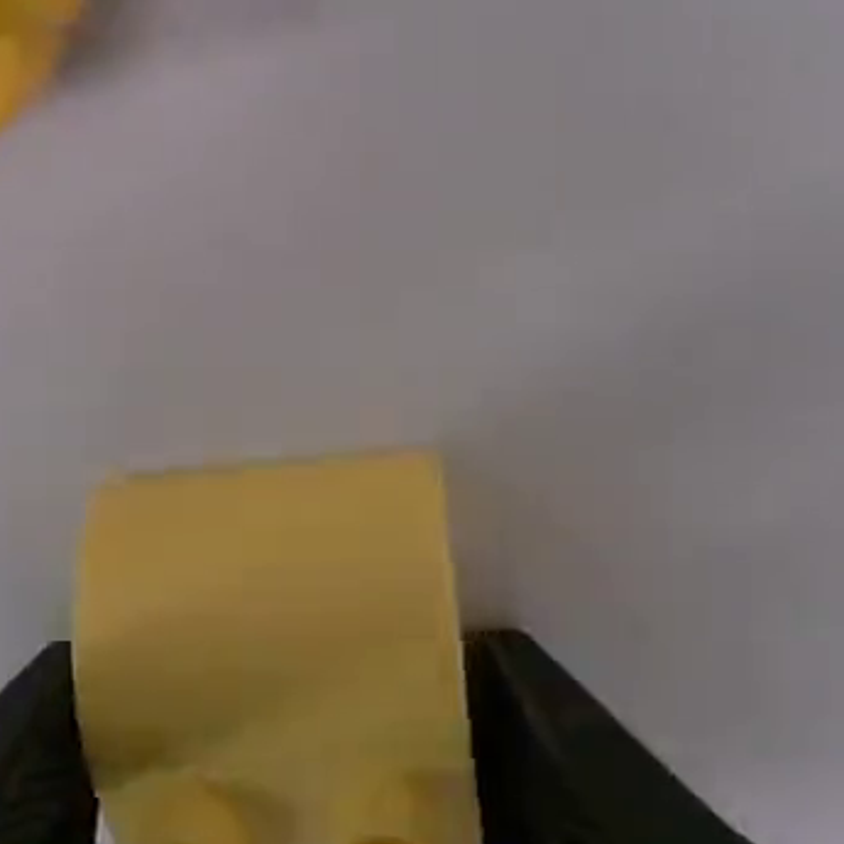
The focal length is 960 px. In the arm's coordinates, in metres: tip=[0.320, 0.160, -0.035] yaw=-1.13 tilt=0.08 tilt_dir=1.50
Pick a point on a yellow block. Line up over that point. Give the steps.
Yellow block: at (270, 598)
Spot straight below the gripper: (291, 691)
Gap right in the image ≈ -0.001 m
Gap up in the image ≈ 0.021 m
Image right, in the arm's axes = (cos(yaw), sin(yaw)) = (cos(-1.13), sin(-1.13)) = (0.427, -0.904)
Image up, in the arm's axes = (-sin(yaw), cos(yaw)) = (0.904, 0.427)
Move = gap right · image right + gap up · image up = -0.001 · (0.427, -0.904) + 0.021 · (0.904, 0.427) = (0.019, 0.010) m
Target = tip + move = (0.320, 0.160) + (0.019, 0.010) = (0.339, 0.170) m
Distance to move = √(0.019² + 0.010²) = 0.021 m
Lined up before the move (within 0.02 m)? 0.021 ≥ 0.02, so no
